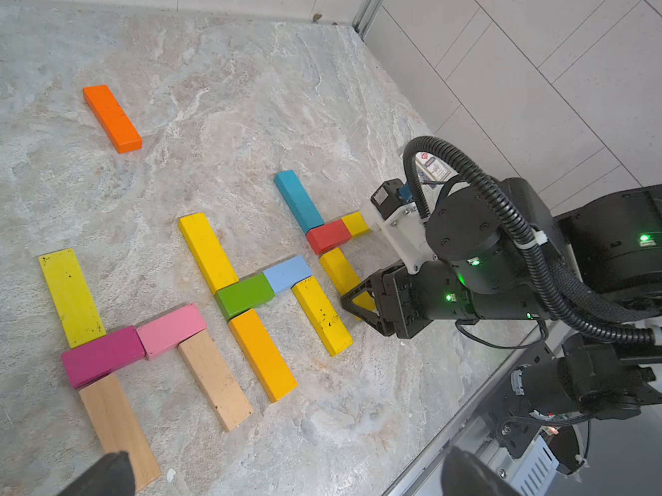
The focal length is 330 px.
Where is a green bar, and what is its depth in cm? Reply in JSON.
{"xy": [245, 294], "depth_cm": 36.2}
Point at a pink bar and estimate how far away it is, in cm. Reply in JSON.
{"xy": [178, 326], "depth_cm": 32.3}
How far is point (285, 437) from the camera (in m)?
0.324
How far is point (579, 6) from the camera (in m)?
0.526
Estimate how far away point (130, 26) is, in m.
0.491
